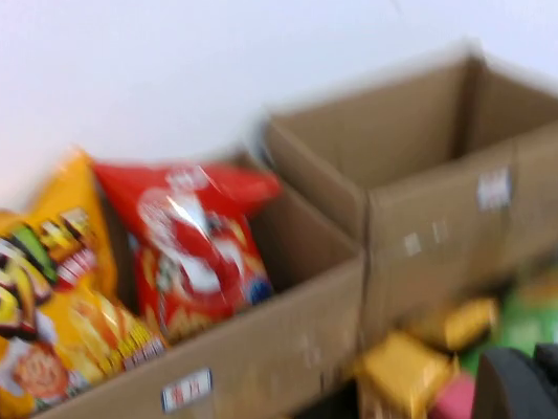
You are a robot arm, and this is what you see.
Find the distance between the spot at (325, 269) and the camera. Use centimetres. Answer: 55.4
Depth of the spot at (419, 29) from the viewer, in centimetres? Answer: 68.4
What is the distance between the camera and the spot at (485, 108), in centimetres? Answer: 73.5
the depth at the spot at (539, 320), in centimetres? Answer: 54.1
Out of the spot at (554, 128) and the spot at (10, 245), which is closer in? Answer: spot at (10, 245)
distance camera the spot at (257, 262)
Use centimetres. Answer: 57.8
